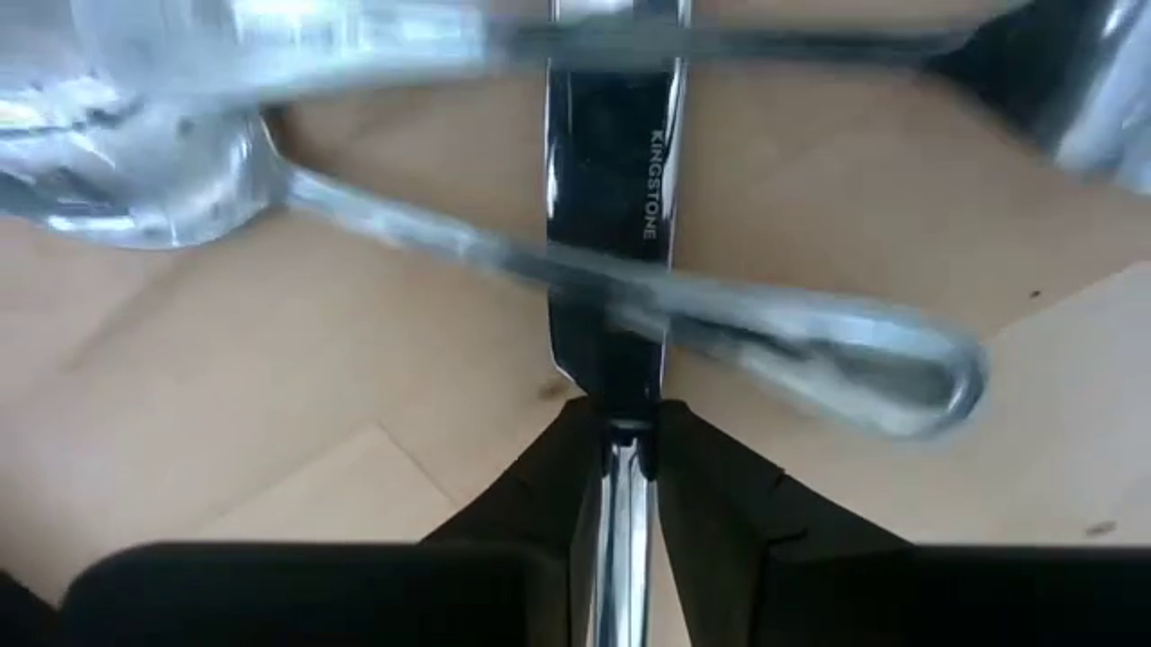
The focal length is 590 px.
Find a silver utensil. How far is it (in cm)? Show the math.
Pixel: (205, 53)
Opposite edges: (94, 54), (936, 54)
Apparent size = 936 - 94 = 842 px
Physical size ≈ 11.7 cm
Depth = focal length * physical size / apparent size = 590 * 11.7 / 842 = 8.2 cm
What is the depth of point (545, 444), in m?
0.085
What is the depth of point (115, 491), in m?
0.125
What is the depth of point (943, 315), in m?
0.098
